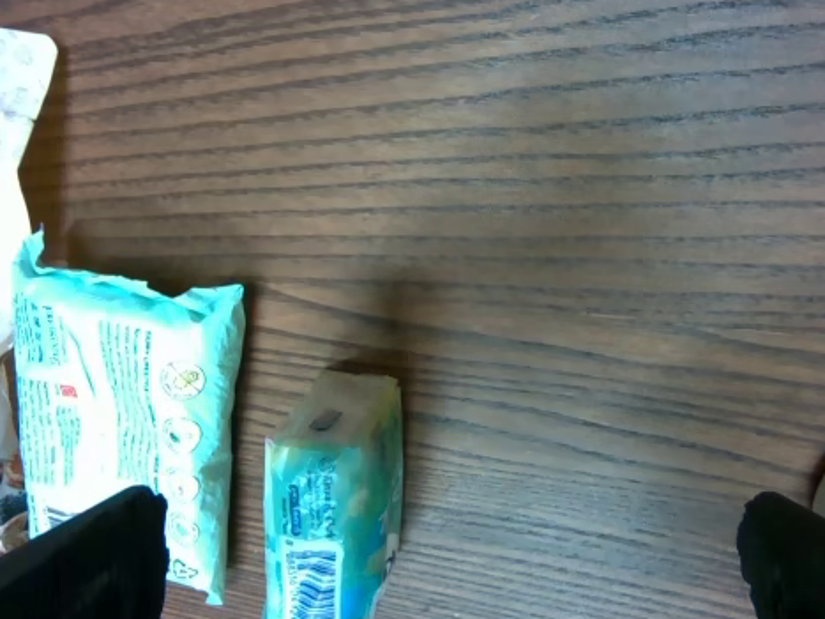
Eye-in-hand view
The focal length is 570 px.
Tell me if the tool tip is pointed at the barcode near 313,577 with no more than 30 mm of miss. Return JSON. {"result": false}
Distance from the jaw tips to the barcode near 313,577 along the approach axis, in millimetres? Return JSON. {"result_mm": 34}
